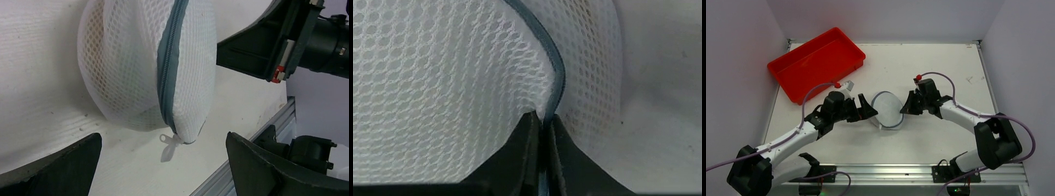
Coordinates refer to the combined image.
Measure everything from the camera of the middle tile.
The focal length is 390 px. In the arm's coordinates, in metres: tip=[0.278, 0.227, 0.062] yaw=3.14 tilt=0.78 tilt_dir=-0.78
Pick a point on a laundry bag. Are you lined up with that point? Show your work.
Laundry bag: pixel (372, 38)
Spot straight below the gripper: (605, 68)
Gap right in the image: about -0.035 m
Gap up in the image: about 0.034 m
Image right, in the arm's axes = (cos(yaw), sin(yaw)) = (cos(3.14), sin(3.14)) = (-1.000, 0.002)
Image up, in the arm's axes = (-sin(yaw), cos(yaw)) = (-0.002, -1.000)
Move = gap right * image right + gap up * image up = -0.035 * (-1.000, 0.002) + 0.034 * (-0.002, -1.000) = (0.035, -0.034) m
Goal = tip + move = (0.278, 0.227) + (0.035, -0.034) = (0.313, 0.193) m
Distance to move = sqrt(0.035^2 + (-0.034)^2) = 0.049 m
Lined up (within 0.02 m)? 0.049 >= 0.02, so no
